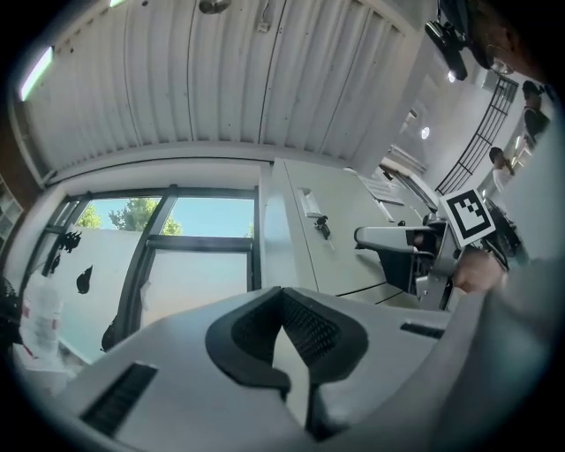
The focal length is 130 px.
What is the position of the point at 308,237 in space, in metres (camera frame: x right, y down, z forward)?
(0.053, 0.027, 0.256)

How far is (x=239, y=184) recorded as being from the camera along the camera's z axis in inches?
53.45

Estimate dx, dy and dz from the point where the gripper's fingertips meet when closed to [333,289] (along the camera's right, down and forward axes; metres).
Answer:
(0.077, 0.055, 0.089)

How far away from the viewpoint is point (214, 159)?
1.174 metres

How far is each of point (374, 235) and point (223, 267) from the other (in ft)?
3.175

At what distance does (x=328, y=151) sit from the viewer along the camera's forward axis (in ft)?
4.918

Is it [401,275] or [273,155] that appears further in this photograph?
[273,155]

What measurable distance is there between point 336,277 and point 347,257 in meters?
0.053

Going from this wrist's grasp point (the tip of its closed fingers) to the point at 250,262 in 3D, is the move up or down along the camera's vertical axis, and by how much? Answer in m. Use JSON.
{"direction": "down", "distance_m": 0.229}

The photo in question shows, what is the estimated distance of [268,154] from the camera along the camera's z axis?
1.271m

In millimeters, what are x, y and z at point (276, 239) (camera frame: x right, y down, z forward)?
(-14, 46, 370)

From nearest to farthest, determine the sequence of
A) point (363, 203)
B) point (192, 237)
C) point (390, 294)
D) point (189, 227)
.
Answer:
point (390, 294) < point (363, 203) < point (192, 237) < point (189, 227)

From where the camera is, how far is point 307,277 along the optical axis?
206mm

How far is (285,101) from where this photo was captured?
3.327 feet

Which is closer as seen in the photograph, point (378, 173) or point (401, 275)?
point (401, 275)

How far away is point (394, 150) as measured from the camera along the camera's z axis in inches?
137.72

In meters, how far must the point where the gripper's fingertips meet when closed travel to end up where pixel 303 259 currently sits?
0.120

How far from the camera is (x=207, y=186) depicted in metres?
1.317

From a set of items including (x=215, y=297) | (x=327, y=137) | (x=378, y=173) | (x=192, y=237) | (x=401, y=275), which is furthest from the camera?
(x=378, y=173)

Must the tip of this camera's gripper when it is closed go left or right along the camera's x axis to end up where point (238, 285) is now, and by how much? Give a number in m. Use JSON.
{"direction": "left", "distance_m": 0.300}

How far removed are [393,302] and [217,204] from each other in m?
1.460

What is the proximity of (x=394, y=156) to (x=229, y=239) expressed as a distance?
5747mm

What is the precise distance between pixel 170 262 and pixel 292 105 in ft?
5.716

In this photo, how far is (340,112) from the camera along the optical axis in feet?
3.672

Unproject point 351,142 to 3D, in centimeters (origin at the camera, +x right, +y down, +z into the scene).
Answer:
(87.5, -100.8, 140.6)

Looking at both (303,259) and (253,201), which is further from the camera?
(253,201)

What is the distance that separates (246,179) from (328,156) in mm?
1054
